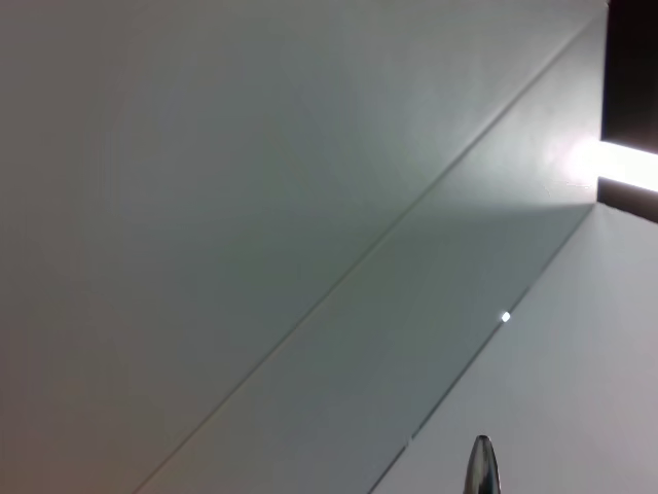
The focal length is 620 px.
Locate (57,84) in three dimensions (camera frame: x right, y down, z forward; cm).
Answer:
(-16.6, -10.3, 39.7)

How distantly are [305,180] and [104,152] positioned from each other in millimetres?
207

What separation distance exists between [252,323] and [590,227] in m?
0.79

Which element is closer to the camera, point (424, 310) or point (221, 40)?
point (221, 40)

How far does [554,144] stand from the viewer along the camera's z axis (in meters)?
0.96

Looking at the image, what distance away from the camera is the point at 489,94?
77.6 cm

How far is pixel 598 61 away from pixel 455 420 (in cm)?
59.6

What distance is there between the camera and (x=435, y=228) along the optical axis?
2.619 feet

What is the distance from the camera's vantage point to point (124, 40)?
41.8 centimetres

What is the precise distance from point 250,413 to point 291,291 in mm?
137

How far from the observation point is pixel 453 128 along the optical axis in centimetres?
74.5

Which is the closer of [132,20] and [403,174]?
[132,20]

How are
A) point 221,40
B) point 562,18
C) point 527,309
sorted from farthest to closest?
point 527,309, point 562,18, point 221,40

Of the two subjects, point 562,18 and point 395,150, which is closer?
point 395,150

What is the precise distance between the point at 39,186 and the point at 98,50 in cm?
9.6

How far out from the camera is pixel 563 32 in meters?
0.86

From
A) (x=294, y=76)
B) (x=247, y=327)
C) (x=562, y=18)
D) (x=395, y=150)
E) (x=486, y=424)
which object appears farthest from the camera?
(x=486, y=424)

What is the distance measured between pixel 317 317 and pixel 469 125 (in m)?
0.30

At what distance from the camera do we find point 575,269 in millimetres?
1107

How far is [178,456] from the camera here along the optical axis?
602 mm

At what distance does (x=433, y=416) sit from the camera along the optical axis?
98.4 centimetres

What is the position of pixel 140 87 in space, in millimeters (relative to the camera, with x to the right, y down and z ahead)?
(-126, -112, 438)

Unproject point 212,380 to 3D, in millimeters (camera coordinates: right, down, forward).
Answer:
(-105, 125, 598)
